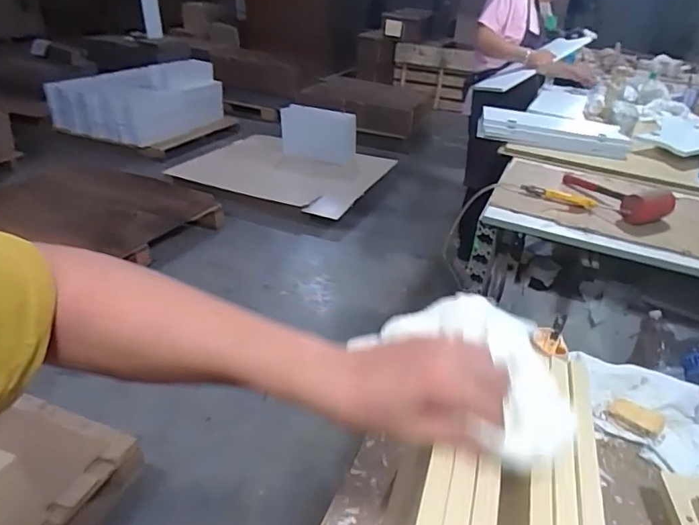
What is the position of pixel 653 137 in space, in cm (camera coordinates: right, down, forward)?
(113.9, -46.2, 178.0)

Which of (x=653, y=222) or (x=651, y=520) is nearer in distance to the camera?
(x=651, y=520)

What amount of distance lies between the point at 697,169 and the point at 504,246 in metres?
0.821

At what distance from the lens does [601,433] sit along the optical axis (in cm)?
58.8

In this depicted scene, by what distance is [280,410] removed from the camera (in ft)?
5.431

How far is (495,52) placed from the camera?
227.3 cm

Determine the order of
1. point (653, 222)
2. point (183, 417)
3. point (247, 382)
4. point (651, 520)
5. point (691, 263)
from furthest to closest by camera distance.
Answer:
point (183, 417) > point (653, 222) > point (691, 263) > point (651, 520) > point (247, 382)

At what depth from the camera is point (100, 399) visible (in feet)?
5.613

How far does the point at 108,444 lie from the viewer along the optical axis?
1.511 meters

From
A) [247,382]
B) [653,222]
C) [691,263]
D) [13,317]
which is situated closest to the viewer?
[13,317]

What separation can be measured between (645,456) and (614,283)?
1.065m

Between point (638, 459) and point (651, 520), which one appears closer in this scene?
point (651, 520)

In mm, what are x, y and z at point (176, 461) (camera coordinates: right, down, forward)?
(-548, 641, 1588)

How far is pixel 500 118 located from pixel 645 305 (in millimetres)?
849

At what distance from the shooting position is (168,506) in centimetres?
148.9

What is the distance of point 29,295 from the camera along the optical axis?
284mm

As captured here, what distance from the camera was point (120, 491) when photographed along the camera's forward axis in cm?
150.8

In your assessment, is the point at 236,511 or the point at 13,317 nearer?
the point at 13,317

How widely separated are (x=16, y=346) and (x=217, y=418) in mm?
1486

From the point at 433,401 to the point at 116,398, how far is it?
1.683 m

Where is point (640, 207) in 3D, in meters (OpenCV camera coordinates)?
(0.741, -0.137, 1.197)

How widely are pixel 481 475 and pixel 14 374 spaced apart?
0.926 ft

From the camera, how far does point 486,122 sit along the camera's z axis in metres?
1.779
